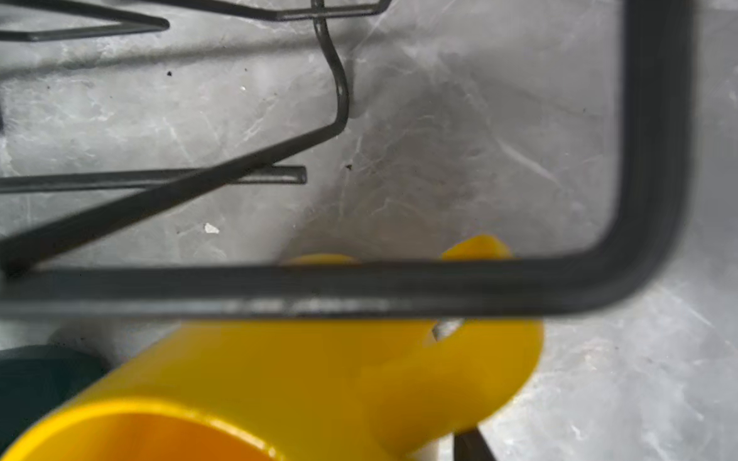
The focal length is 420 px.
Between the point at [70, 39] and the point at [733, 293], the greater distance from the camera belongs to the point at [70, 39].
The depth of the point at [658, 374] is 5.7 inches.
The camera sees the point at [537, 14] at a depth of 5.1 inches.
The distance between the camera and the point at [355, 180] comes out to 6.0 inches.
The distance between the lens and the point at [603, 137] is 5.2 inches.
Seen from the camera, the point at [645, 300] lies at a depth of 5.5 inches.
